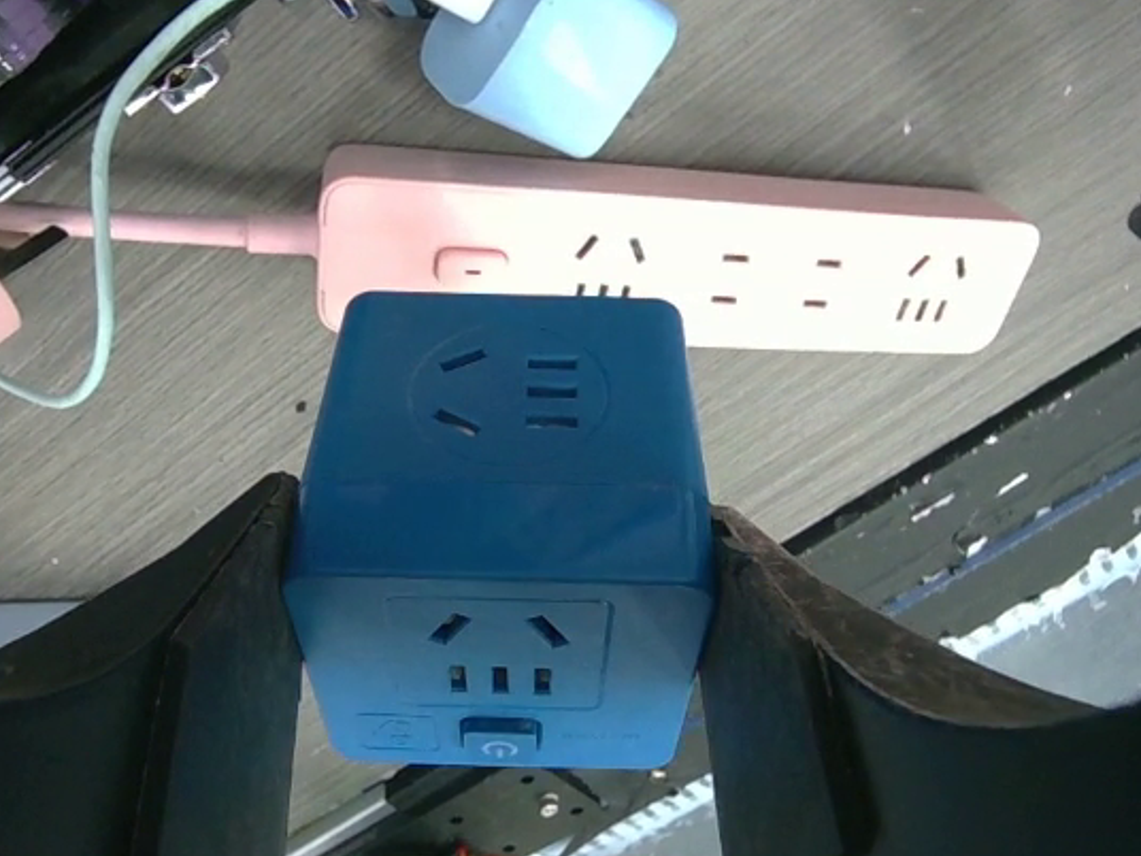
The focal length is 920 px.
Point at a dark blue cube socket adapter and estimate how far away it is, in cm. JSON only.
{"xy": [497, 586], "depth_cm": 12.0}
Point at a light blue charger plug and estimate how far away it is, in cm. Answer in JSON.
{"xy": [548, 69], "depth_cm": 20.0}
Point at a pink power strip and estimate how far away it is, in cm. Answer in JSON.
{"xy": [799, 265], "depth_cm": 25.3}
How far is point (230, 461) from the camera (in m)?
0.290
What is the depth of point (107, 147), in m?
0.165
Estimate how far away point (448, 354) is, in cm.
14.7
